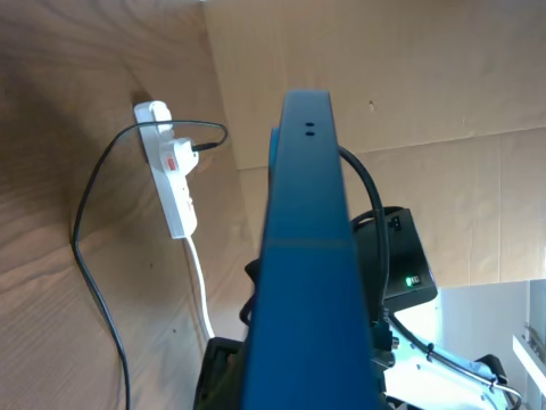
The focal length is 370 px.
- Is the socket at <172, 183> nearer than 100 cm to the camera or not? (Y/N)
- Y
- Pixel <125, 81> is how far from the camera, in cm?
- 51.8 cm
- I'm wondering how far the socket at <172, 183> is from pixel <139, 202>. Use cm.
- 6.4 cm
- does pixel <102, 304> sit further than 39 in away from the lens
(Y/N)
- N
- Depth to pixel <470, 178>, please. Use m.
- 0.883 m
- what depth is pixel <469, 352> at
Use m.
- 3.589 m
